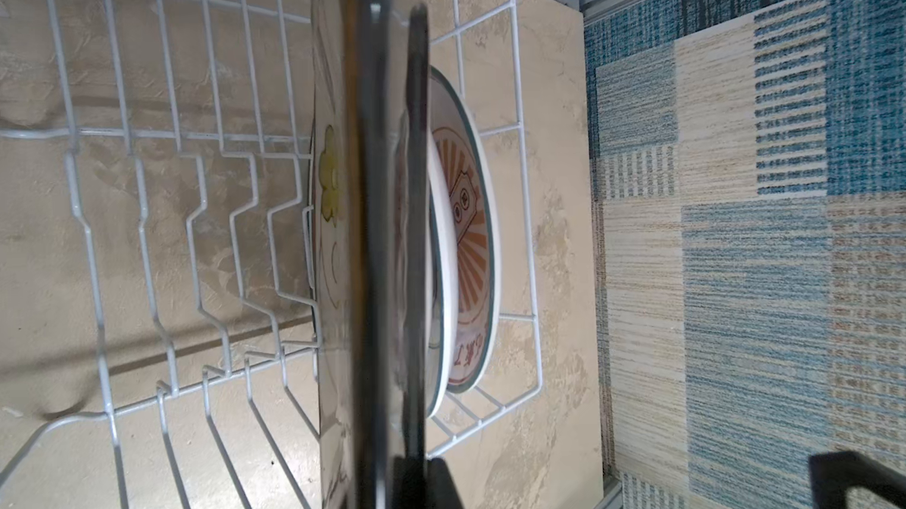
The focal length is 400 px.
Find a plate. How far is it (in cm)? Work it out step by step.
Pixel: (452, 125)
Opposite edges: (459, 97), (478, 380)
Apparent size = √((478 - 459)² + (380 - 97)²) = 284 px
True size ≈ 13.3 cm
Distance = focal length × true size / apparent size = 400 × 13.3 / 284 = 18.7 cm
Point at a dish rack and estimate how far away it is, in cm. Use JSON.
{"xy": [262, 148], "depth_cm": 29.1}
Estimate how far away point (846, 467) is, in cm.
15.4
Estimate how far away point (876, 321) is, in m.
0.434
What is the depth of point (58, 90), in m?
0.227
